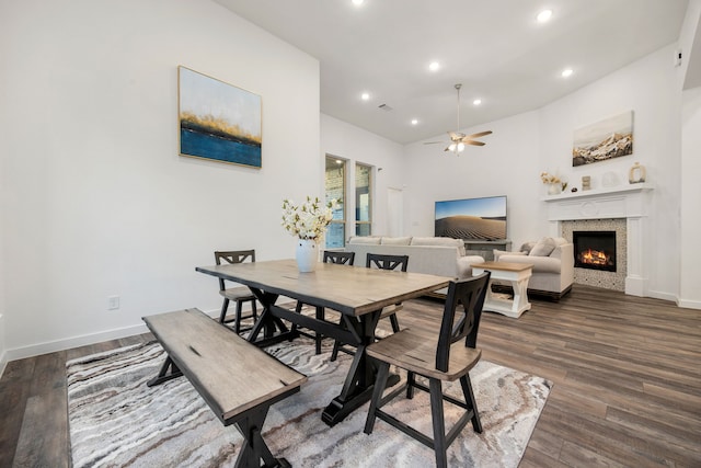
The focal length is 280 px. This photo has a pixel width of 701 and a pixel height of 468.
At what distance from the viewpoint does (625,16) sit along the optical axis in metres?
3.46

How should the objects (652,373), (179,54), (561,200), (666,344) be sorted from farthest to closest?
(561,200)
(179,54)
(666,344)
(652,373)

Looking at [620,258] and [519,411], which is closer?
[519,411]

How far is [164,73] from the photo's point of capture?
2.90 metres

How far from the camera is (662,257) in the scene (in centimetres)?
418

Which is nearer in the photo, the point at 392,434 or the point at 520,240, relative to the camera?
the point at 392,434

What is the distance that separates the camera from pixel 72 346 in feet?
7.91

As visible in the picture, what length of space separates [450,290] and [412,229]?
748 cm

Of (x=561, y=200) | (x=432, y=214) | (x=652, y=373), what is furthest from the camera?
(x=432, y=214)

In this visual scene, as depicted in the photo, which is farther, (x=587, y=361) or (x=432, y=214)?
(x=432, y=214)

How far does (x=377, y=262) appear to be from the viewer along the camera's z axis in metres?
2.57

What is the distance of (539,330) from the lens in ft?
9.50

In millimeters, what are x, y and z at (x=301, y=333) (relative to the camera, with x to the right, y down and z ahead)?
(-459, 939, 2664)

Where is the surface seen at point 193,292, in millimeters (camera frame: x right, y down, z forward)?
(-1719, 635, 3092)

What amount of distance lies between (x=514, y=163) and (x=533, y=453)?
659 cm

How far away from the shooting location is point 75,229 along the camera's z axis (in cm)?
242

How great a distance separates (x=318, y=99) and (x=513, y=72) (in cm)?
326

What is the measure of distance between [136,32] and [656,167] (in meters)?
6.93

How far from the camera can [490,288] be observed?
13.8ft

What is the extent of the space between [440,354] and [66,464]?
171cm

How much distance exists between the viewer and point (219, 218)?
3299 mm

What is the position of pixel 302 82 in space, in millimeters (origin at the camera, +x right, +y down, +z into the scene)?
(-701, -2224, 4160)

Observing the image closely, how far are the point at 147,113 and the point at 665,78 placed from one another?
6.82 m
